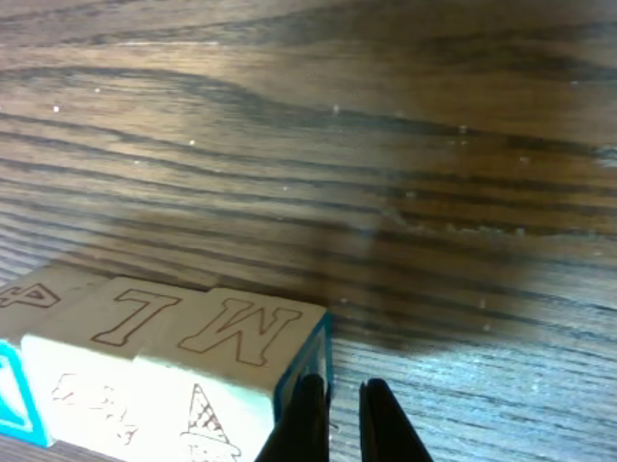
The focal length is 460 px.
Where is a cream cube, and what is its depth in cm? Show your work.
Pixel: (223, 364)
Edges: (160, 445), (294, 301)
Apparent size = √((294 − 160)² + (445 − 301)²) = 197 px
True size ≈ 4.0 cm
Depth = focal length × true size / apparent size = 460 × 4.0 / 197 = 9.3 cm
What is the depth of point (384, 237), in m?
0.10
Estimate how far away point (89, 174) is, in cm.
11.4
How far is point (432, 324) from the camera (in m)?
0.10
